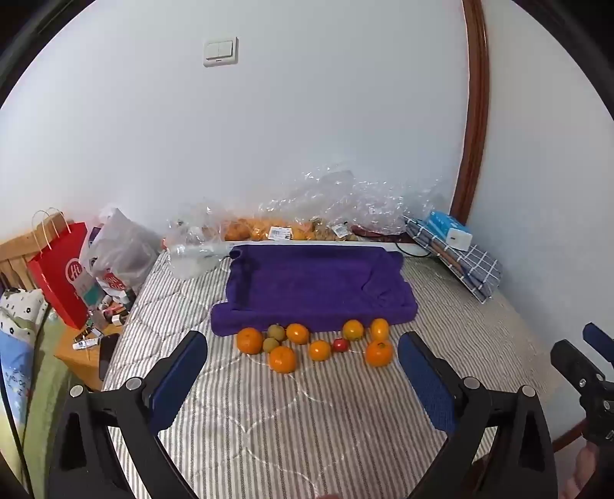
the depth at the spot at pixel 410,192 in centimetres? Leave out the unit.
66.2
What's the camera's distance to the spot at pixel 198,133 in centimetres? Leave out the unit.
50.8
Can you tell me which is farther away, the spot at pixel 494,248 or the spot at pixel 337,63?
spot at pixel 494,248
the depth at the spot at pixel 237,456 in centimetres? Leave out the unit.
20.8
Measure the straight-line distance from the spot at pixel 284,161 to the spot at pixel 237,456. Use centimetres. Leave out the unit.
64.3
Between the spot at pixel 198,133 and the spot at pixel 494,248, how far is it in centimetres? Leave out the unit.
95.1
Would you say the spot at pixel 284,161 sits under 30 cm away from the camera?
Nope
